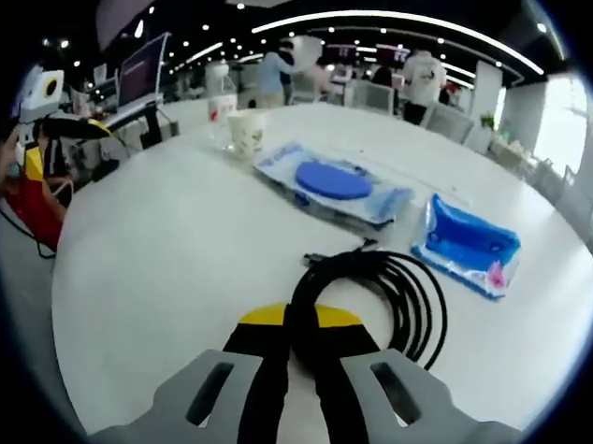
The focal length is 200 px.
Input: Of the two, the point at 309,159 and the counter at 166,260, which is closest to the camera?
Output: the counter at 166,260
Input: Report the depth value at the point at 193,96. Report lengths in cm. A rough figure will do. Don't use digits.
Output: three hundred sixty-one centimetres
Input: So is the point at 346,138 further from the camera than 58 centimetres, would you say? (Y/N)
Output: N
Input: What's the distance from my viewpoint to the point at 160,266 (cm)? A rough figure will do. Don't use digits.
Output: fifteen centimetres
